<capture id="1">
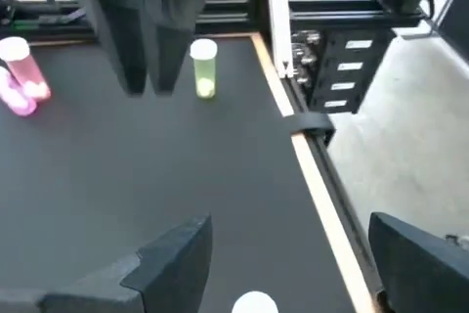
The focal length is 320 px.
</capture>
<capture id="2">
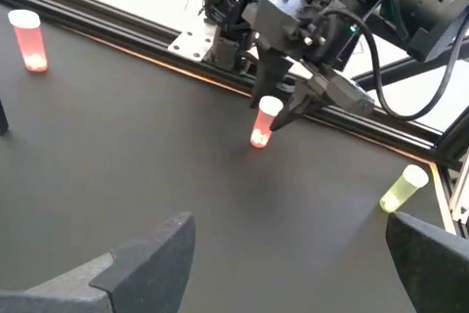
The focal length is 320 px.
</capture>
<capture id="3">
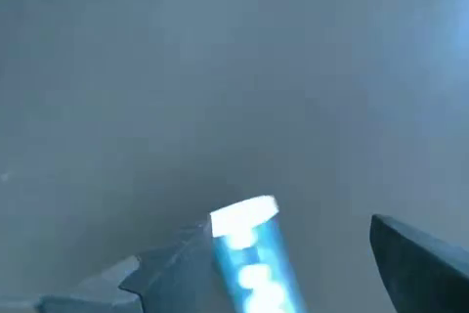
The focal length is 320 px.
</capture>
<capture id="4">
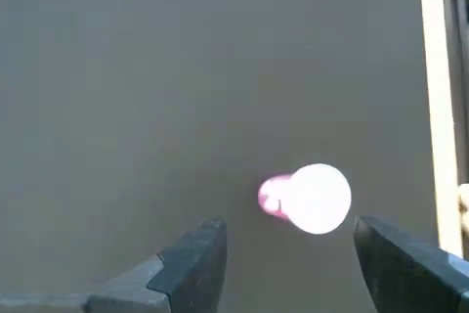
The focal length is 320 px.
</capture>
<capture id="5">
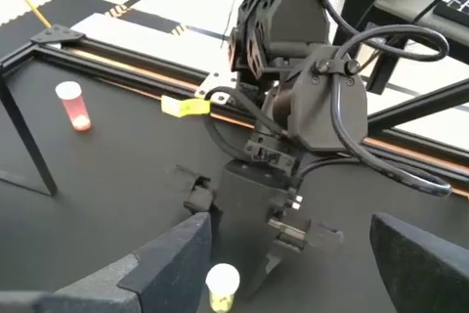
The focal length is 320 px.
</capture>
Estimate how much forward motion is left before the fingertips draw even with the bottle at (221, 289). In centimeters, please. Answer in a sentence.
For the fingertips to be even with the bottle at (221, 289), the arm must advance 11.9 centimetres.
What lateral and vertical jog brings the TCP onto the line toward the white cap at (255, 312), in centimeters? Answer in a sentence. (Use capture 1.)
Aligning the claw with the white cap at (255, 312) in the tool frame takes 1.3 centimetres to the left and 8.8 centimetres down.
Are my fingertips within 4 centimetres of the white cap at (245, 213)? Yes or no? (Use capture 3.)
Yes
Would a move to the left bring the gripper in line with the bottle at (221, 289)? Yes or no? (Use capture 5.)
Yes
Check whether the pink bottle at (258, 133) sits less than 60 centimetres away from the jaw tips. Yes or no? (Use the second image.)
Yes
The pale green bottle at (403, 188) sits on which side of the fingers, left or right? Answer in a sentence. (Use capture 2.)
For alignment with the pale green bottle at (403, 188), the direction of travel is right.
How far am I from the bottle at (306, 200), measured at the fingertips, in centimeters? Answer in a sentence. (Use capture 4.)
The straight-line distance between the gripper tips and the bottle at (306, 200) is 1.7 centimetres.
